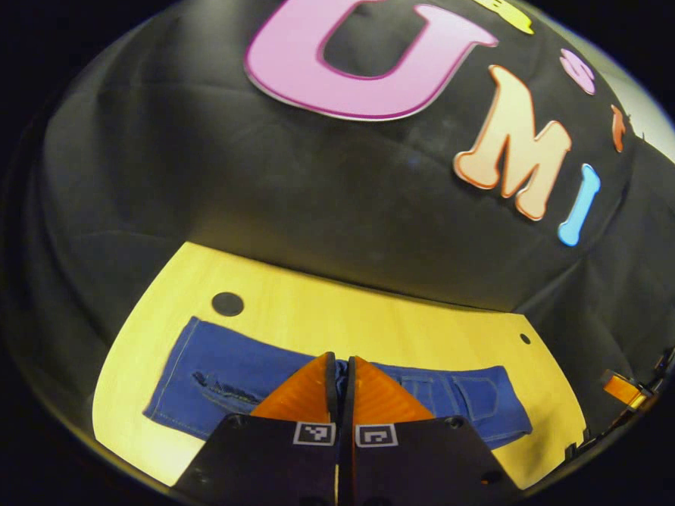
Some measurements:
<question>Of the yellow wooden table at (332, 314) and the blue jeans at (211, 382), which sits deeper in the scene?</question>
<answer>the yellow wooden table</answer>
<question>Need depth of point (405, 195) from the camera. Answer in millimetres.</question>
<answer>around 363 mm</answer>
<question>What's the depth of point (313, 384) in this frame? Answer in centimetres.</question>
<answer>around 10.3 cm</answer>
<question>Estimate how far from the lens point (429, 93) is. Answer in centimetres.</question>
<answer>around 25.0 cm</answer>
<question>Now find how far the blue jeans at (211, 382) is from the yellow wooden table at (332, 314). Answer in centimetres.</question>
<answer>around 24.8 cm</answer>
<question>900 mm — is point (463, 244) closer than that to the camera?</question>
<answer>yes</answer>
